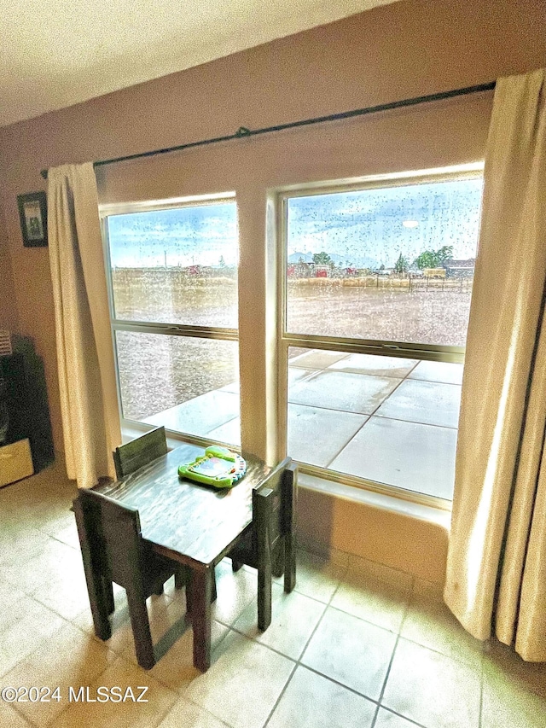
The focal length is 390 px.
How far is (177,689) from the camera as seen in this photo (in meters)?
1.37

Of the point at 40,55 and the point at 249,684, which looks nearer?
the point at 249,684

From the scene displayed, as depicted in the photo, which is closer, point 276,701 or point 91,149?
point 276,701

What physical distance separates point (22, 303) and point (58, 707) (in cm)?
246

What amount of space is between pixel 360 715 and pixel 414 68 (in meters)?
2.27

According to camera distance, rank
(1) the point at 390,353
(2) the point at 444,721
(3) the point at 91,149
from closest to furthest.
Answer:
1. (2) the point at 444,721
2. (1) the point at 390,353
3. (3) the point at 91,149

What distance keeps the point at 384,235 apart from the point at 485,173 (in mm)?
502

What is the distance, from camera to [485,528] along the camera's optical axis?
1437mm

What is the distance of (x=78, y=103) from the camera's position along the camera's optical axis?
7.23 ft

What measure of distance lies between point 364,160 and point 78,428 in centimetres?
226

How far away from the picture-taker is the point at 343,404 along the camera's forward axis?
2977mm

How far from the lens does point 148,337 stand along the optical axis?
2.59 metres

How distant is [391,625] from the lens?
1614 mm

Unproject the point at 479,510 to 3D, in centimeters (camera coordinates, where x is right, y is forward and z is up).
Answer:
(79, 147, -56)

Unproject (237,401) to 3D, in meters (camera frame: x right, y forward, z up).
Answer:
(-0.23, 2.48, -0.24)

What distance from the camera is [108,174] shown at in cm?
220

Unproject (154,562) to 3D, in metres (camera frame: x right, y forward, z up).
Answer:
(-0.46, 1.50, -0.77)

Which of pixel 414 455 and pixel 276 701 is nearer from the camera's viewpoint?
pixel 276 701

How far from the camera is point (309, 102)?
1611mm

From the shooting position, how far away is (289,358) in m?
2.04

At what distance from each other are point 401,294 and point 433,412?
1.08 meters

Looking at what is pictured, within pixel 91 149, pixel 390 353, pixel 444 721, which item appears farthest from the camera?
pixel 91 149

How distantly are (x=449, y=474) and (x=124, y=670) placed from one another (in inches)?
63.7
